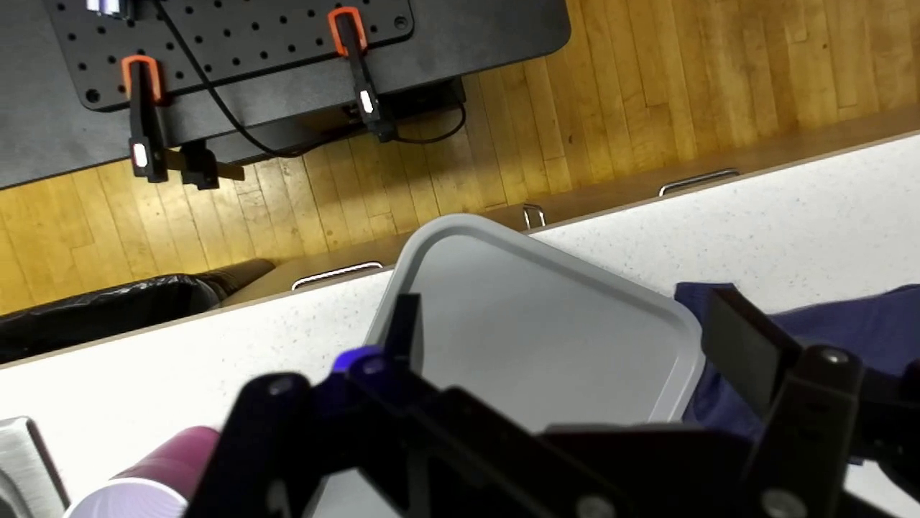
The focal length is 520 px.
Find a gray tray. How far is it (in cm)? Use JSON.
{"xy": [563, 342], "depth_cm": 49.6}
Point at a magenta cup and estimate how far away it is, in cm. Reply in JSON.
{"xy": [148, 491], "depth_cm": 37.1}
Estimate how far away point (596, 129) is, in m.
1.381
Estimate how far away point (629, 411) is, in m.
0.511
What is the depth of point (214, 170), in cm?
57.6
